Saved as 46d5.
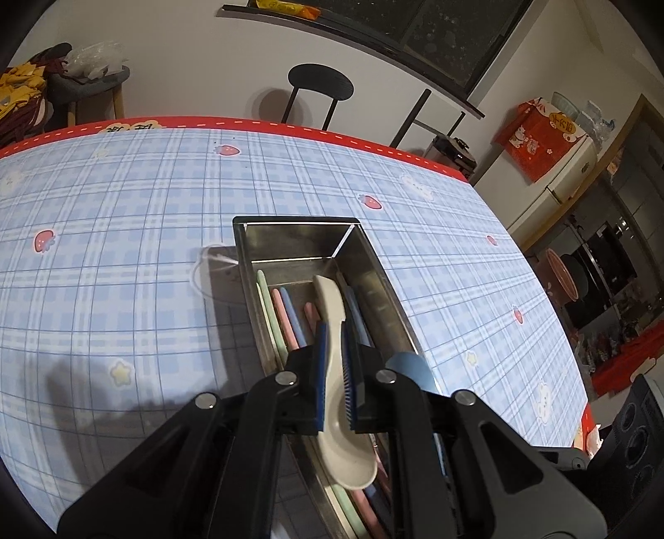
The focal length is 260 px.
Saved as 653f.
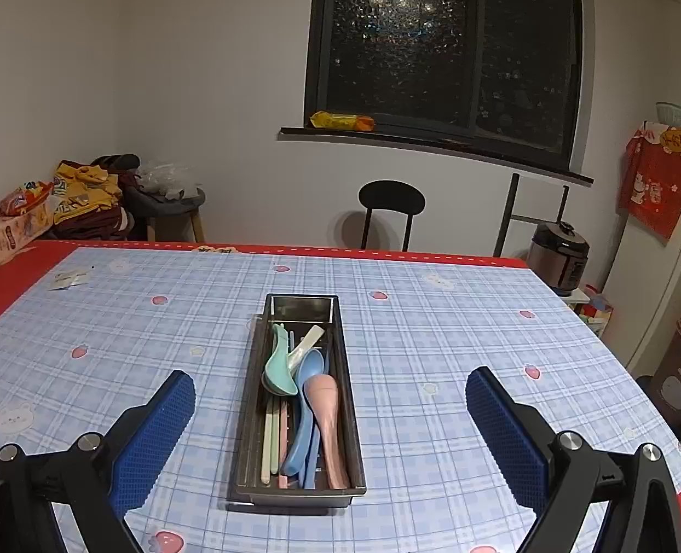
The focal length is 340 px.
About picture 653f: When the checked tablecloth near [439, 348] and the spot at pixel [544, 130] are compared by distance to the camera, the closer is the checked tablecloth near [439, 348].
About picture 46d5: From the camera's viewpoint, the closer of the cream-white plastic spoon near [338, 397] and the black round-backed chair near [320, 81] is the cream-white plastic spoon.
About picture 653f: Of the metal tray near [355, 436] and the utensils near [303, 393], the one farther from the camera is the utensils.
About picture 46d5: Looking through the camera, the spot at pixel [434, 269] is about 11 inches away.
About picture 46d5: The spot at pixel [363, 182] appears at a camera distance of 13 inches.
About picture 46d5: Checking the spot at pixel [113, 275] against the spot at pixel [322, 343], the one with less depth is the spot at pixel [322, 343].
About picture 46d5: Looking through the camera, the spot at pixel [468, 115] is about 49 inches away.
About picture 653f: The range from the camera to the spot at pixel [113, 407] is 11 inches.
